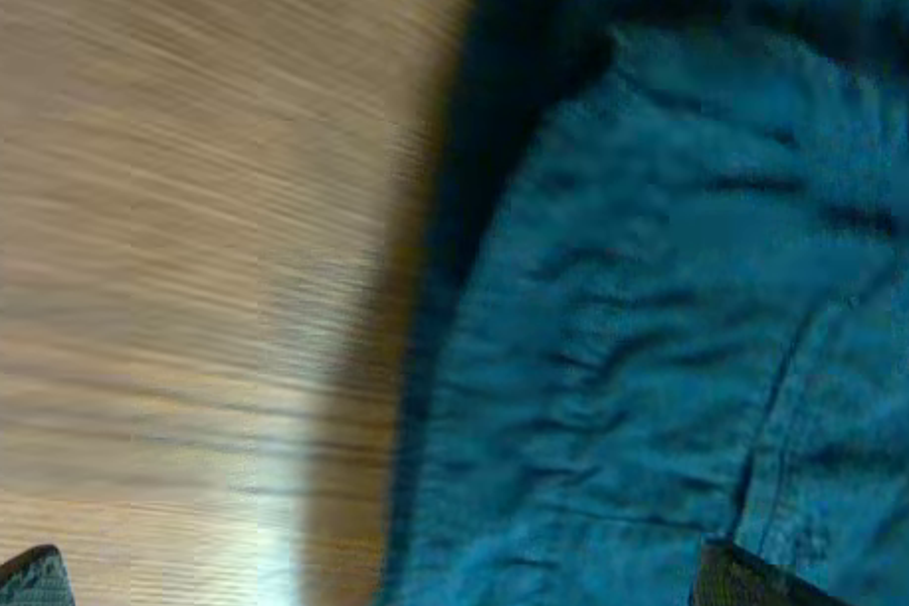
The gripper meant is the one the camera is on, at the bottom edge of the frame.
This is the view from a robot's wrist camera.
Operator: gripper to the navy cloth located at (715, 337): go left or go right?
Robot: Right, that's it.
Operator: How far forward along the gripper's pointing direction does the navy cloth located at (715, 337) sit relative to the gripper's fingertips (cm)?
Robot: About 10.9 centimeters along the axis.
